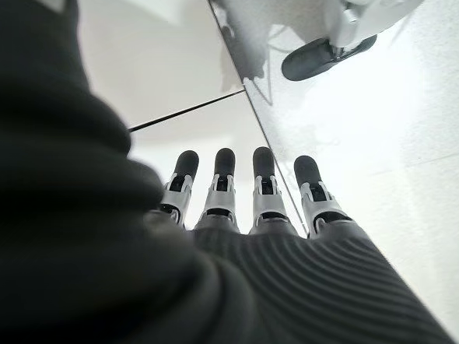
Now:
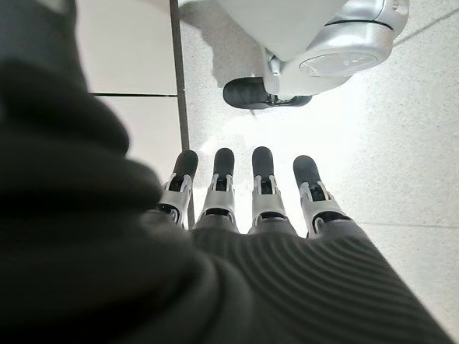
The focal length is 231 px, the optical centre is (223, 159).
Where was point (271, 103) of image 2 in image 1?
[337, 59]
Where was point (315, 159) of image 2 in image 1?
[404, 98]
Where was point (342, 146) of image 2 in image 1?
[432, 74]
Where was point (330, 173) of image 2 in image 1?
[427, 108]
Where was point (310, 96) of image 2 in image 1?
[375, 36]
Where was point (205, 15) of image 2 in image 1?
[242, 8]
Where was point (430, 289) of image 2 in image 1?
out of view
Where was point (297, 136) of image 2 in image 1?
[375, 83]
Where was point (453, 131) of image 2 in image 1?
out of view
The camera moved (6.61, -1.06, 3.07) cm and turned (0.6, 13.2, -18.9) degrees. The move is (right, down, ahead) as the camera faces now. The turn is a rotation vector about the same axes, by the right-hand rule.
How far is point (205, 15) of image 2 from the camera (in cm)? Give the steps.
In image 1: (242, 8)
Lens distortion: small
With the camera's turn undone = (242, 8) rotated by (-0.6, -13.2, 18.9) degrees = (236, 19)
Parallax in x = 236 - 205 = 31 px
Pixels from centre = 236 - 223 = 13 px
Depth = (focal length * move right - pixels from centre * move ahead) / parallax = (231 * 6.61 - 13 * 3.07) / 31 = (1526.91 - 39.91) / 31 = 1487 / 31 = 48.0 cm
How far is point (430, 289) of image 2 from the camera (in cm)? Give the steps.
In image 1: out of view, so can't triangulate
Estimated depth ≈ 50.5 cm
